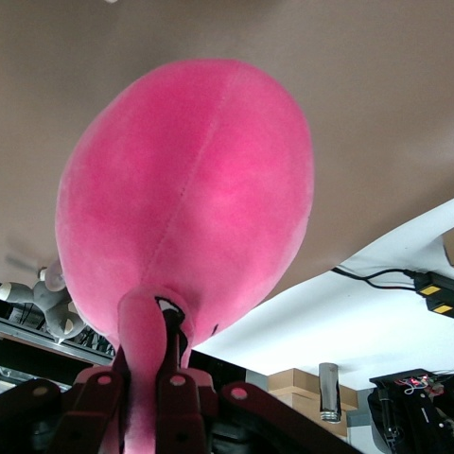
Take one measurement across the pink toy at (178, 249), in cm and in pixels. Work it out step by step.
Real size ~ 12.3 cm
Endpoints: (66, 167), (254, 305)
Apparent size = sqrt((254 - 66)**2 + (305 - 167)**2) = 233 px
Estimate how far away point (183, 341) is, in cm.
14.9
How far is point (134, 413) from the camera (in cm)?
12.2
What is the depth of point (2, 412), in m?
0.102
